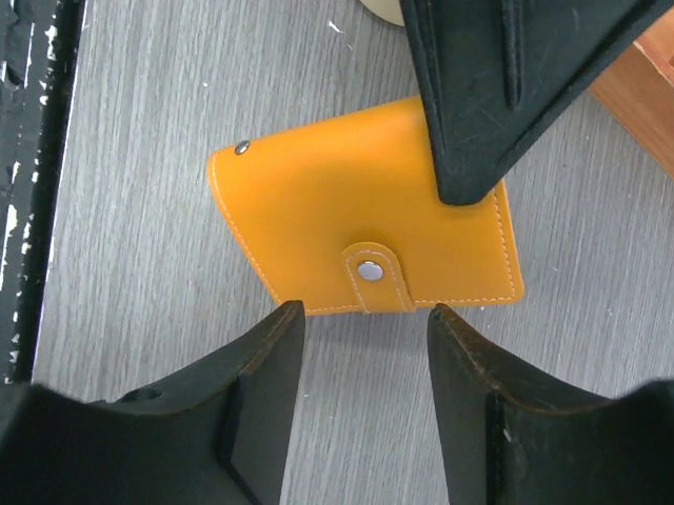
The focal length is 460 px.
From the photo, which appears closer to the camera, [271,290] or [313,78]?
[271,290]

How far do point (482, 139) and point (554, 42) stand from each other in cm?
2.9

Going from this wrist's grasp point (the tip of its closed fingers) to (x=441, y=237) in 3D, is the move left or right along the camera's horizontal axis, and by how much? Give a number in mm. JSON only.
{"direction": "right", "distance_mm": 27}

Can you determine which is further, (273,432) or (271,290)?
(271,290)

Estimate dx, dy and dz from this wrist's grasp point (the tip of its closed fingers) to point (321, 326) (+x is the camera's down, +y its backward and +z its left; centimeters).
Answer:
(2.0, -9.8, 1.6)

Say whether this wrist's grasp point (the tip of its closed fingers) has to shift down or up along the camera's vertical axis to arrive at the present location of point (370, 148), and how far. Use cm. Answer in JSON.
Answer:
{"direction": "up", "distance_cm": 5.2}

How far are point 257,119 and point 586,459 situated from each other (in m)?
0.220

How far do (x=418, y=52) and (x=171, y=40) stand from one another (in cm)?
16.1

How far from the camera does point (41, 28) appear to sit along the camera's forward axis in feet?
0.718

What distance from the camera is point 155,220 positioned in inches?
9.13

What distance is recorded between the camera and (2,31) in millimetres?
217

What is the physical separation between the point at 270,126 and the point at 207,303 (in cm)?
9.6

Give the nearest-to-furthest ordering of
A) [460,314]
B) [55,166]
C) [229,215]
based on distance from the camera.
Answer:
[229,215], [55,166], [460,314]

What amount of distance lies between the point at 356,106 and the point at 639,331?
22.4 cm

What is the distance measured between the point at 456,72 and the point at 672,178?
0.760ft

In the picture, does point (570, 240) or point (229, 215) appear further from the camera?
point (570, 240)

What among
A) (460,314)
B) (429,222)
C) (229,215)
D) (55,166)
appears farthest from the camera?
(460,314)

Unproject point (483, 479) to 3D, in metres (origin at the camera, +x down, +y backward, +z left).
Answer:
(0.037, -0.071, -0.024)

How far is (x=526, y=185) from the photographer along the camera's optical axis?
255 mm

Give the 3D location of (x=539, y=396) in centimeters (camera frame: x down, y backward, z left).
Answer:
(2.3, -6.9, -3.2)

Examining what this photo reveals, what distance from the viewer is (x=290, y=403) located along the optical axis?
120 millimetres

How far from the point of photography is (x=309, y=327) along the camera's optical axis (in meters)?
0.246

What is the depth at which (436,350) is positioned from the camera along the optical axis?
0.122m

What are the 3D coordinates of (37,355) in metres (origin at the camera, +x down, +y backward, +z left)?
(0.050, -0.230, 0.145)

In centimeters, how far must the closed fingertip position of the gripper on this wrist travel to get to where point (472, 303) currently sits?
4.5

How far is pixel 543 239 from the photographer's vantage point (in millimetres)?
259

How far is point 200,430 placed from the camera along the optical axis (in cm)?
6.3
